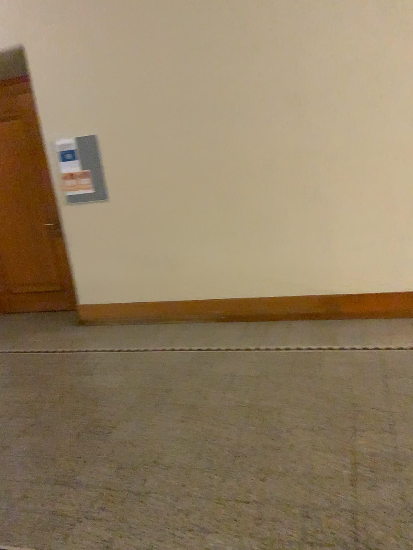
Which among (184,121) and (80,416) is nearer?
(80,416)

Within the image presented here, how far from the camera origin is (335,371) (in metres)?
3.26

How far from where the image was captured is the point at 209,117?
4.04m

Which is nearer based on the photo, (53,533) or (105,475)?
(53,533)

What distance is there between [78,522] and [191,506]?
1.70 feet

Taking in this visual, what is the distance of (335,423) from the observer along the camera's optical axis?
8.77 feet

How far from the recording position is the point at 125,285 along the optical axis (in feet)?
15.5

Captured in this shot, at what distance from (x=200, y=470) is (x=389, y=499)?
2.94 ft

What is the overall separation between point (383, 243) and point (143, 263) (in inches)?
85.3

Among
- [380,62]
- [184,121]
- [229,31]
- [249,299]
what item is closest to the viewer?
[380,62]

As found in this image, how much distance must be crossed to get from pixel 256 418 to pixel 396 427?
30.2 inches

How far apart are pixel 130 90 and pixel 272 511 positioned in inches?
138

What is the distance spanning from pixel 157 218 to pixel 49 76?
164cm

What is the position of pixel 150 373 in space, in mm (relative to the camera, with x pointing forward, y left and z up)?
(3611, 420, -744)

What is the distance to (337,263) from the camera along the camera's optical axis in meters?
4.07

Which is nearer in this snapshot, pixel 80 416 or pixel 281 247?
pixel 80 416

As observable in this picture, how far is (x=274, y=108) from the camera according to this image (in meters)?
3.86

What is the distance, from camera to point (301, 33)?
365 cm

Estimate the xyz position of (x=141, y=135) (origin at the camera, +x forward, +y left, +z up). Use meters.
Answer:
(4.26, 0.58, 1.25)

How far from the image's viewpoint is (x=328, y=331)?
3.96m

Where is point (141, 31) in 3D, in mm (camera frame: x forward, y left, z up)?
(4008, 545, 2052)

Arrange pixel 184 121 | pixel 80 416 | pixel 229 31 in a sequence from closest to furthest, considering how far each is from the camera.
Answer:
pixel 80 416
pixel 229 31
pixel 184 121

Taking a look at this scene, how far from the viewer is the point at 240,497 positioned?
7.25 feet
